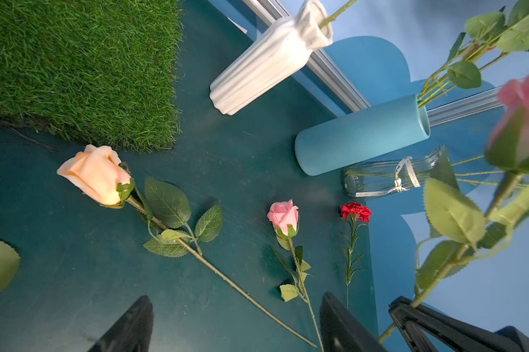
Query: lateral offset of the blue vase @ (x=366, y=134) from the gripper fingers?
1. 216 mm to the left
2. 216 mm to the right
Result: 2
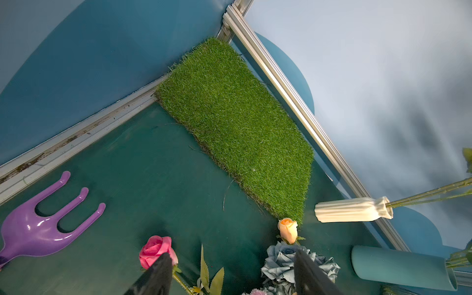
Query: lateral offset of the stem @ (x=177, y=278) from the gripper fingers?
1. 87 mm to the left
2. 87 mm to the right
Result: 1
